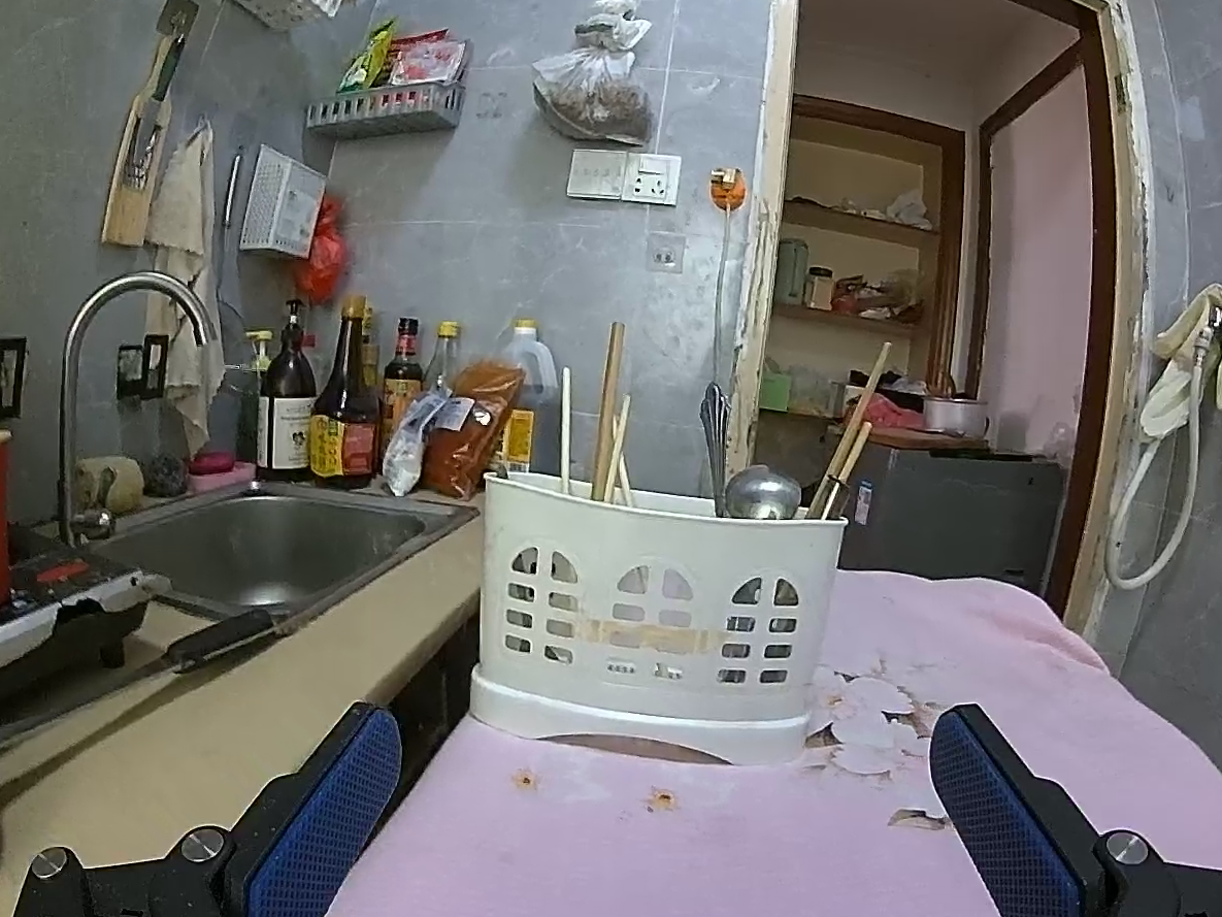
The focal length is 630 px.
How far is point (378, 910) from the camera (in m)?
0.18
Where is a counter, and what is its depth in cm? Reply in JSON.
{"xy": [141, 761], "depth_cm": 20.2}
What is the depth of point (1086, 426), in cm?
101.2
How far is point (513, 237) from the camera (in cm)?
90.5
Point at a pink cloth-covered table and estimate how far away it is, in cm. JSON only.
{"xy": [708, 916], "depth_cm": 20.1}
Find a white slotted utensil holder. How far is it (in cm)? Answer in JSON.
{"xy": [657, 617], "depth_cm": 29.4}
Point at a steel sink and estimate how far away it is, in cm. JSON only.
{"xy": [265, 545], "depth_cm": 71.9}
